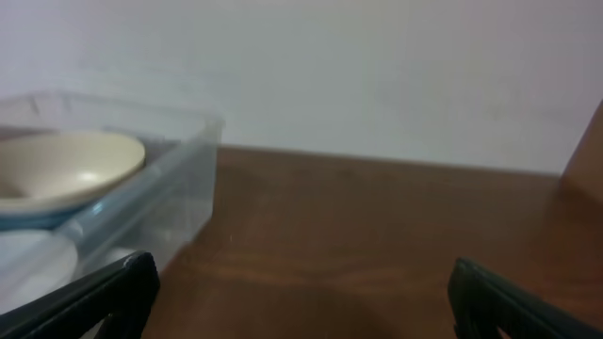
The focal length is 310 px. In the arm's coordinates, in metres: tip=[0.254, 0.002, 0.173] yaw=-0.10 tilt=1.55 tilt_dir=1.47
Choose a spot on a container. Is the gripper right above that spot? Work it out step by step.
Container: at (149, 217)
Where the gripper would land: below the picture
Offset right in the picture ~ -0.131 m
Offset up in the picture ~ 0.154 m
Picture right, in the arm's axes = (cos(yaw), sin(yaw)) = (cos(-0.10), sin(-0.10)) = (0.995, -0.100)
Picture up, in the arm's axes = (-sin(yaw), cos(yaw)) = (0.100, 0.995)
Move = offset right * picture right + offset up * picture up = -0.131 * (0.995, -0.100) + 0.154 * (0.100, 0.995) = (-0.115, 0.166) m
Goal = tip + move = (0.254, 0.002) + (-0.115, 0.166) = (0.139, 0.168) m
Distance to move = sqrt((-0.115)**2 + 0.166**2) = 0.202 m
Lined up (within 0.02 m)? 0.202 >= 0.02, so no
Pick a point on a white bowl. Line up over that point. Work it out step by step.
White bowl: at (61, 168)
Where the gripper would land: below the picture
Offset right in the picture ~ -0.305 m
Offset up in the picture ~ 0.280 m
Picture right, in the arm's axes = (cos(yaw), sin(yaw)) = (cos(-0.10), sin(-0.10)) = (0.995, -0.100)
Picture up, in the arm's axes = (-sin(yaw), cos(yaw)) = (0.100, 0.995)
Move = offset right * picture right + offset up * picture up = -0.305 * (0.995, -0.100) + 0.280 * (0.100, 0.995) = (-0.275, 0.309) m
Goal = tip + move = (0.254, 0.002) + (-0.275, 0.309) = (-0.021, 0.311) m
Distance to move = sqrt((-0.275)**2 + 0.309**2) = 0.414 m
Lined up already (within 0.02 m)? 0.414 >= 0.02, so no
